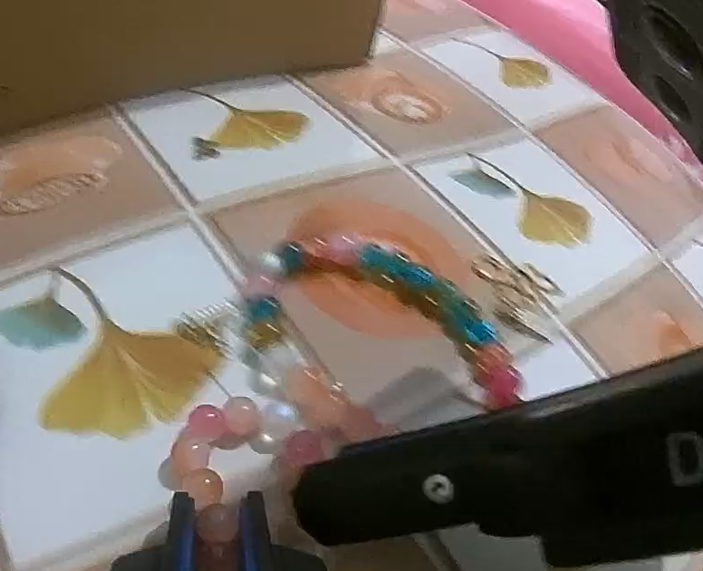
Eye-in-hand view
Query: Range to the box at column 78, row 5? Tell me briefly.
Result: 7.8 inches from the camera.
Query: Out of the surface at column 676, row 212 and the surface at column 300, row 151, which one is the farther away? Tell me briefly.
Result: The surface at column 676, row 212, by depth.
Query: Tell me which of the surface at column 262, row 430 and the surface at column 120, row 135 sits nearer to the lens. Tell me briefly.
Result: The closer one is the surface at column 262, row 430.
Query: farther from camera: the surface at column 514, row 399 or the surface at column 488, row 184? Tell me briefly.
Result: The surface at column 488, row 184 is further.
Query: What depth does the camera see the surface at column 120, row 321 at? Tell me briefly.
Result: It's about 6.2 inches away.
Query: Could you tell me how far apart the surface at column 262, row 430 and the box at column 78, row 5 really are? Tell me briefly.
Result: Roughly 7.5 inches.
